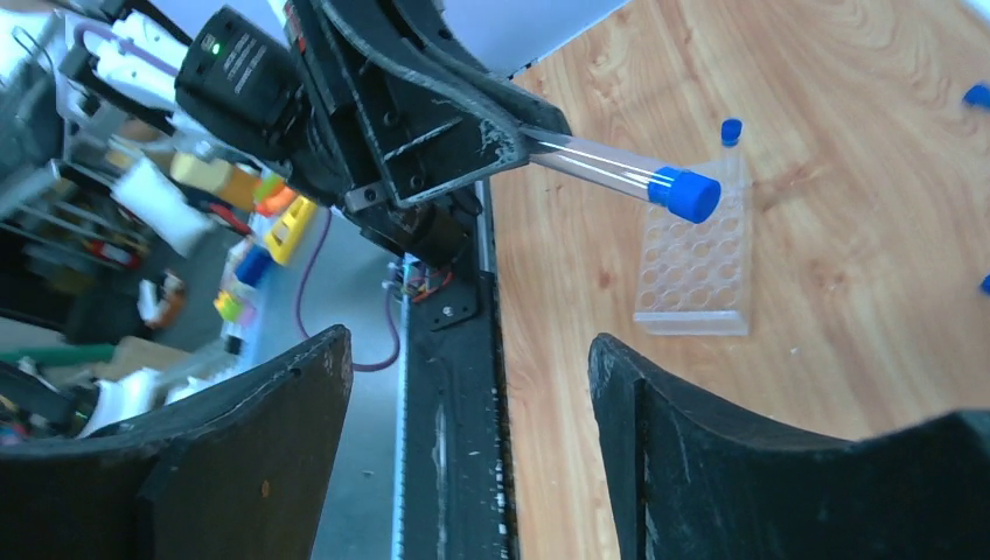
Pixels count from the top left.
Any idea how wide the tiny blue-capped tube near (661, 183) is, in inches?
0.5
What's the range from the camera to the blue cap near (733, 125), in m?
0.433
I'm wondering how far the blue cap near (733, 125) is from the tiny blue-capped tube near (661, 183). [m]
0.353
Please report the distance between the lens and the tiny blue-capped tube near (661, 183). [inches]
5.5
